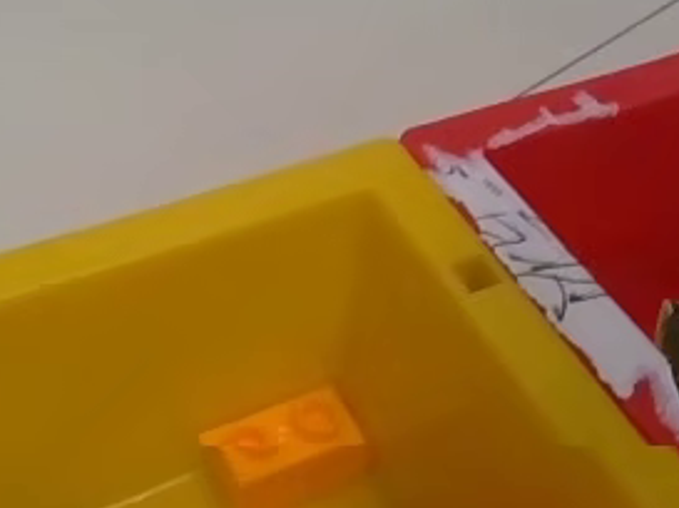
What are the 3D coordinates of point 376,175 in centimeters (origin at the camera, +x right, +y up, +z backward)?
(0.6, 1.4, -18.0)

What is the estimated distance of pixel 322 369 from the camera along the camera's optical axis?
20.5 cm

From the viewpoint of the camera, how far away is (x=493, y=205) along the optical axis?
0.576 feet

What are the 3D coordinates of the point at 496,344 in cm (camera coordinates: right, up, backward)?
(2.4, -1.4, -15.7)

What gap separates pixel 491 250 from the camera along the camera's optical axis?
0.169 metres

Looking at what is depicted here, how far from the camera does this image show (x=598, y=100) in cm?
19.6

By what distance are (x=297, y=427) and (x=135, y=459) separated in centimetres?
3.4

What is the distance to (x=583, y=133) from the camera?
0.637 ft

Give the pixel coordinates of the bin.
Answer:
(68,347)

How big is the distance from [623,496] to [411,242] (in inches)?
2.14

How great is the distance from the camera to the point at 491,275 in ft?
0.546

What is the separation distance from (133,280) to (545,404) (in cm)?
7.1

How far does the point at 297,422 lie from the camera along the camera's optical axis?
0.669 feet

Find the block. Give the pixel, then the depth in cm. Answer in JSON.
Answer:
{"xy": [289, 449], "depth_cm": 20.0}

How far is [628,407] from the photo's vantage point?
148mm

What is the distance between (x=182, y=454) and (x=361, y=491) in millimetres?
40
